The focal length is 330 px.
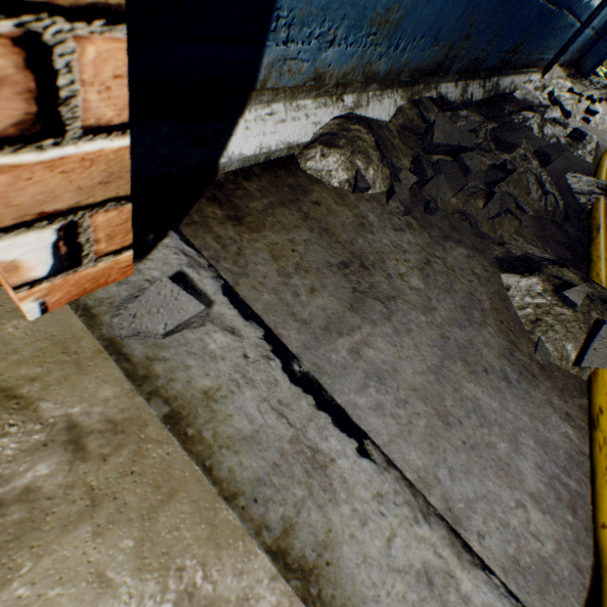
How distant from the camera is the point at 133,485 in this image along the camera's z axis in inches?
18.2

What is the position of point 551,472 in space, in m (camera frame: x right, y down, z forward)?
(0.60, 0.41, 0.80)

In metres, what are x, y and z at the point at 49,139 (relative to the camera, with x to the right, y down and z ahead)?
(-0.27, -0.18, 0.35)

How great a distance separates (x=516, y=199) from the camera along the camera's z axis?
1.68 m

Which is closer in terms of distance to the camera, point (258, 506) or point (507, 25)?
point (258, 506)

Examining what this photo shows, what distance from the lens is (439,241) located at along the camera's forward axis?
120 centimetres

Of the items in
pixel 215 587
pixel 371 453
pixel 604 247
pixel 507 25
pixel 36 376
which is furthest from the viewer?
pixel 507 25

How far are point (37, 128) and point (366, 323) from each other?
2.31ft

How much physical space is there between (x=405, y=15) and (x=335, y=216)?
82 cm

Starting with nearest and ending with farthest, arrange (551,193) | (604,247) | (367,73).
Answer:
(367,73)
(604,247)
(551,193)

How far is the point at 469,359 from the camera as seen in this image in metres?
0.91

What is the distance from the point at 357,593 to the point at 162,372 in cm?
46

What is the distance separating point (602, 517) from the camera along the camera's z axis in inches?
29.6

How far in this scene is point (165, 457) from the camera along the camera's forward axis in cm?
49

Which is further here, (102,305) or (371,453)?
(371,453)

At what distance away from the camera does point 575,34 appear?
12.0ft

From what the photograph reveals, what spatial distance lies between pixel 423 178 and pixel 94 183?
1.21m

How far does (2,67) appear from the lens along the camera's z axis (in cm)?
28

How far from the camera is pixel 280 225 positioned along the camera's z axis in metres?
0.91

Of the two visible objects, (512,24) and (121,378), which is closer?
(121,378)

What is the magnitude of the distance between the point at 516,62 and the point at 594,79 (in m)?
6.06

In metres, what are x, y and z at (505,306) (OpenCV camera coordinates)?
(0.68, 0.01, 1.13)

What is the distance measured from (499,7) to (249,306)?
7.08 ft
